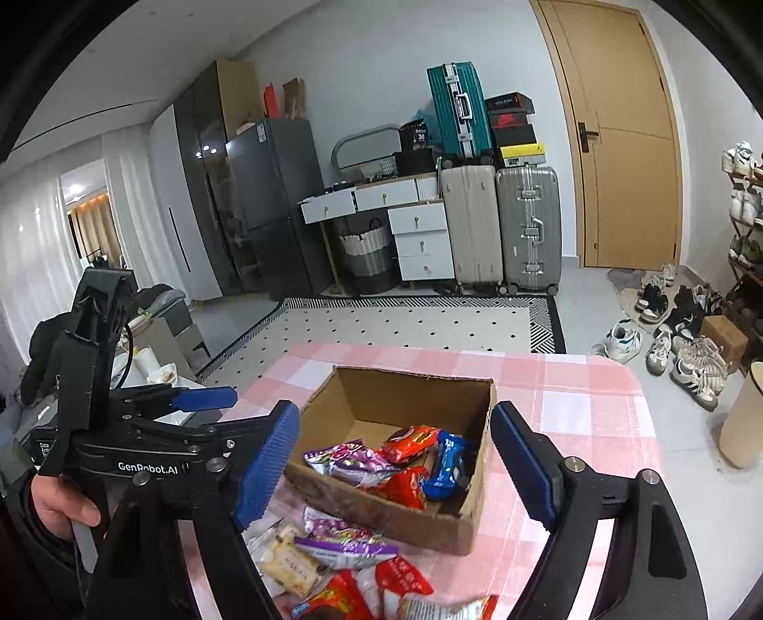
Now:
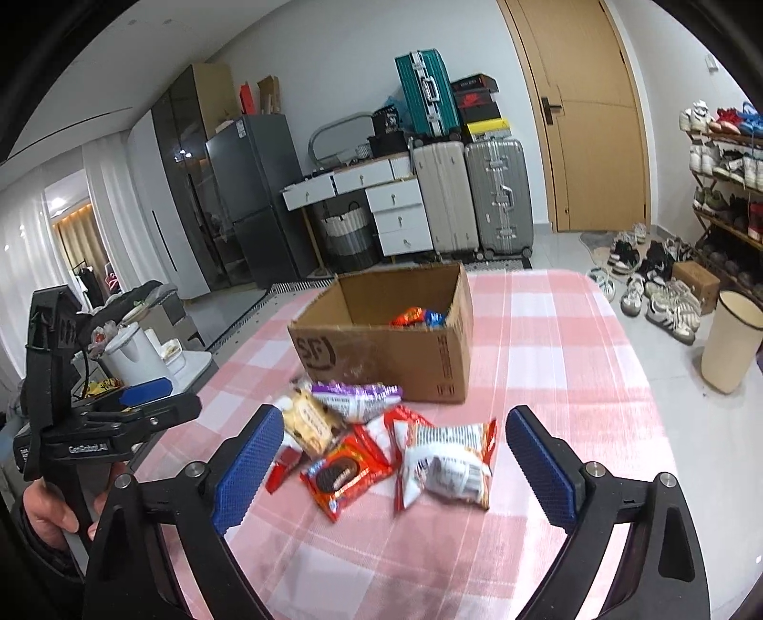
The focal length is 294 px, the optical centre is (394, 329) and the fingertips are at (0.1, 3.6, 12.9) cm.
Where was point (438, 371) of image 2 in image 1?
[442, 539]
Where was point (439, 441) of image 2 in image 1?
out of view
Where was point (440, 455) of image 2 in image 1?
out of view
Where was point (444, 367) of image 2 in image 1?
[450, 537]
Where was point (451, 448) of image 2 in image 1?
out of view
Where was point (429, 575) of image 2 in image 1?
out of view
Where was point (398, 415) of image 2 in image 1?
[391, 573]
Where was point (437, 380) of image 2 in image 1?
[441, 540]
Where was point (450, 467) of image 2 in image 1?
out of view
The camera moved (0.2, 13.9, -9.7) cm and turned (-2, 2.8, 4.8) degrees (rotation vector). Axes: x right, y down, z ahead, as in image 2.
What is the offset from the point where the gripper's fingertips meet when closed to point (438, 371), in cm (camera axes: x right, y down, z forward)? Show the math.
In image 1: (442, 539)
Lens distortion: too large to triangulate
Depth by eye ≈ 32.9 cm
Right of the camera = (x − centre x) × depth / focal length = (438 − 394) × 32.9 / 294 = 4.9 cm
Down from the camera = (y − centre y) × depth / focal length = (371 − 329) × 32.9 / 294 = 4.7 cm
Offset = (right, down, depth) − fingertips = (4.9, 4.7, 32.9) − (0.1, 3.6, 12.9) = (4.8, 1.1, 20.0) cm
Would closing now pinch that exact spot? no
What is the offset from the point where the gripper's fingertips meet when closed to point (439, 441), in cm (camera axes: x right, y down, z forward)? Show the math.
In image 1: out of view, so can't triangulate
Depth by eye ≈ 24.6 cm
Right of the camera ≈ 4.0 cm
Down from the camera ≈ 10.0 cm
Offset = (right, down, depth) − fingertips = (4.0, 10.0, 24.6) − (0.1, 3.6, 12.9) = (3.9, 6.4, 11.7) cm
Would closing now pinch that exact spot? no
